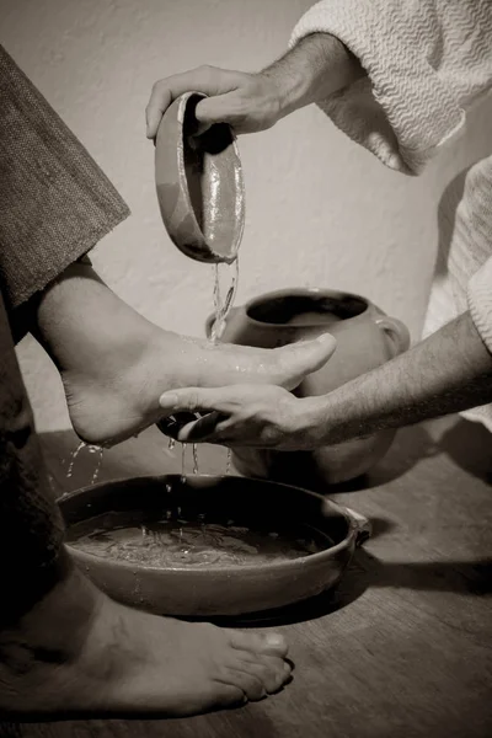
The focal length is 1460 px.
> I'm wondering whether the large clay pot at (345, 365) is less wide than 1 foot. Return JSON.
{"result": true}
> Range to the large clay pot at (345, 365), in feet? Roughly is fine. Return JSON.
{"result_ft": 5}
